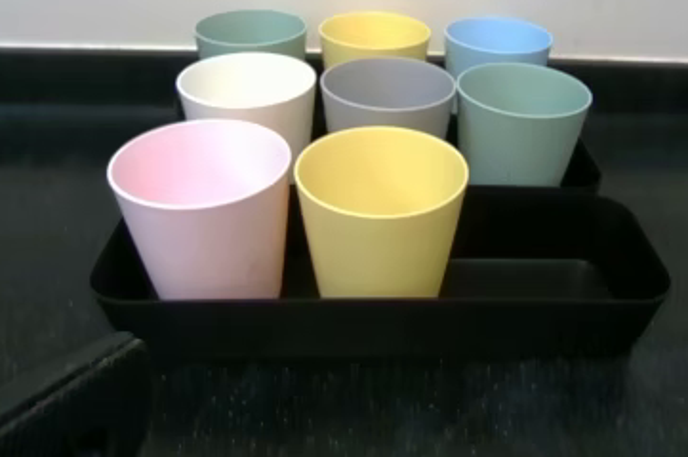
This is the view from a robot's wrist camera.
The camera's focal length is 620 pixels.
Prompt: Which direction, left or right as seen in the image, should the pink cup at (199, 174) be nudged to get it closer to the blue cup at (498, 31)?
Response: Right

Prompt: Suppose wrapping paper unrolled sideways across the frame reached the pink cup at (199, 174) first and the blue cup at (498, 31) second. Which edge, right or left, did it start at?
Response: Left

